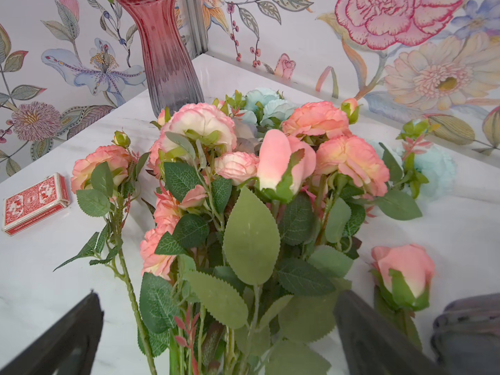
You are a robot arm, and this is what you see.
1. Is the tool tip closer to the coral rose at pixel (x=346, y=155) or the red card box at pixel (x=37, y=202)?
the coral rose
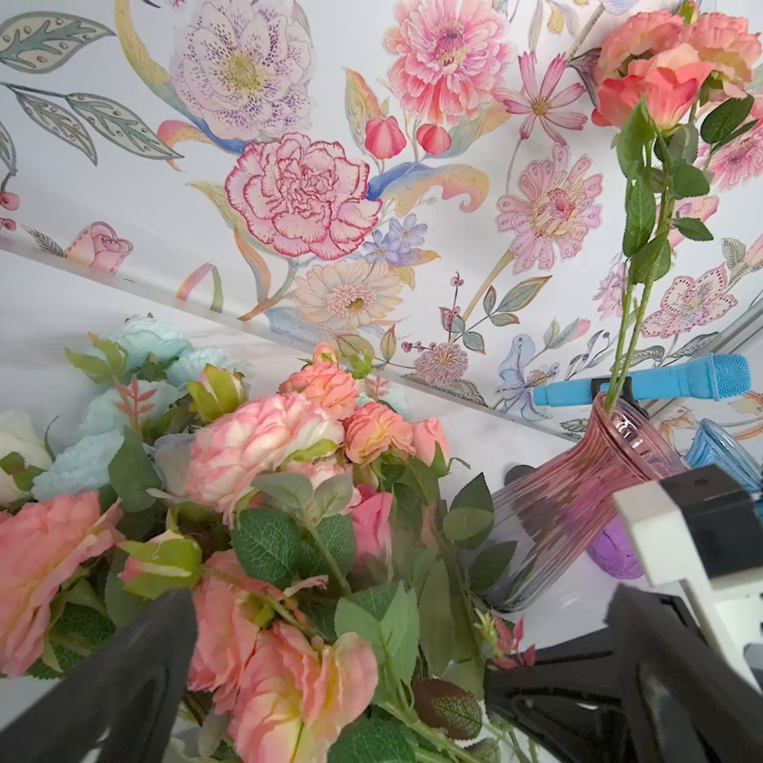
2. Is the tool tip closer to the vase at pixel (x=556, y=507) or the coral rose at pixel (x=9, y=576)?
the coral rose
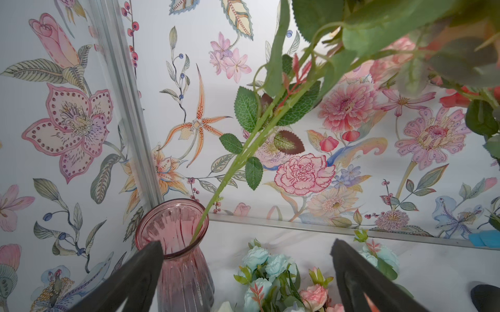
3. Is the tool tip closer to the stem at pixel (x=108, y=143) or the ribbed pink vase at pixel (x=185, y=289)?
the ribbed pink vase
